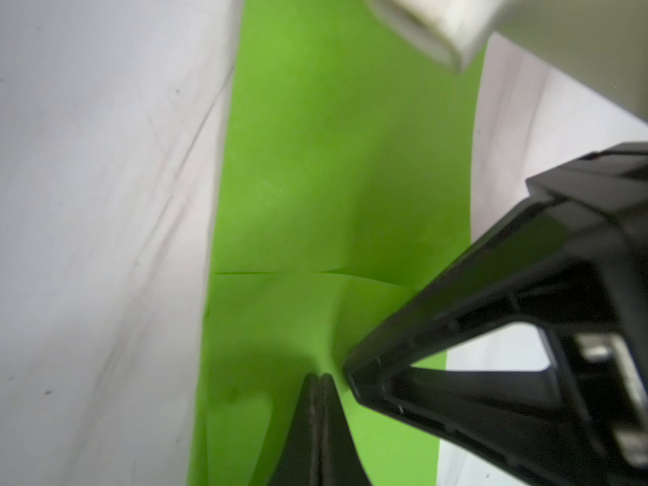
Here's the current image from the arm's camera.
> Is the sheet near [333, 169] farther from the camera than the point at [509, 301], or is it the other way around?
sheet near [333, 169]
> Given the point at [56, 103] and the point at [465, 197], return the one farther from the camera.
point at [465, 197]
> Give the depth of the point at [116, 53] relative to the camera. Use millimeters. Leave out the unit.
73
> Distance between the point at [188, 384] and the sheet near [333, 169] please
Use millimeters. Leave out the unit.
81
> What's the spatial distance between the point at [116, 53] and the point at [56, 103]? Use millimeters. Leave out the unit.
20
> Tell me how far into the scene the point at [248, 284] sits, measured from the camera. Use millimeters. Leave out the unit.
89
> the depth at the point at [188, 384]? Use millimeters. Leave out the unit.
85
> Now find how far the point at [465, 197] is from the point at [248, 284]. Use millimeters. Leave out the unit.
97
